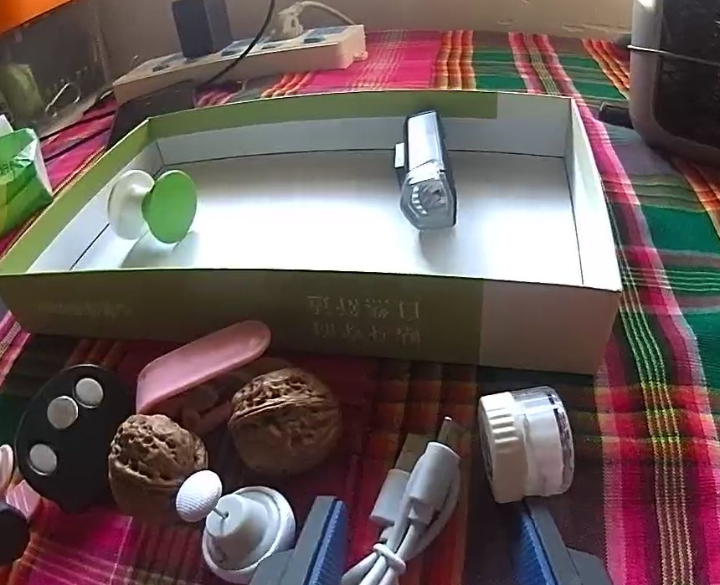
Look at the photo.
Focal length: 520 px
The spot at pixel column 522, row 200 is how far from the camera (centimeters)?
21.9 cm
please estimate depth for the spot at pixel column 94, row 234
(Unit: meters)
0.250 m
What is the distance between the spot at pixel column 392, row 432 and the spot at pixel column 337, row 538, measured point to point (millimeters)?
45 mm
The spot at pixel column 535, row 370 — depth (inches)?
5.8 in
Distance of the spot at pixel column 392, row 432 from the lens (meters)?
0.141 m
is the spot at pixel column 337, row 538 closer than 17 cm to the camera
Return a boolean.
True
